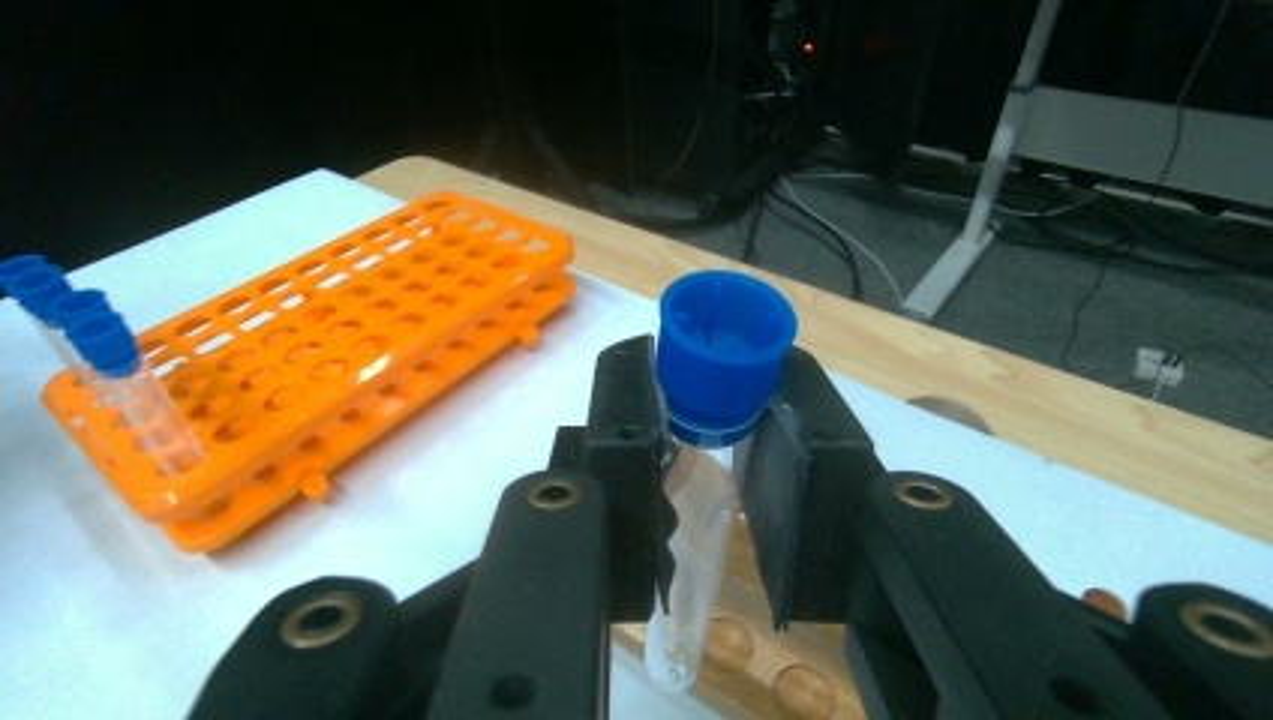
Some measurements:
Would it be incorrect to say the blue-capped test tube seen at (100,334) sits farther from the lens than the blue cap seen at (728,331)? No
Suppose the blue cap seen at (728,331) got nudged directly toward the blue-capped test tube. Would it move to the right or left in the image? Left
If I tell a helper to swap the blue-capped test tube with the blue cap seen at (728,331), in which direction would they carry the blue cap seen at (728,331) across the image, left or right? Left
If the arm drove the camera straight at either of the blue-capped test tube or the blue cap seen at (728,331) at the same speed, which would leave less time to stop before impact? The blue cap
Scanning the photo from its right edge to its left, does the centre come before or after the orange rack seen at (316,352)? Before
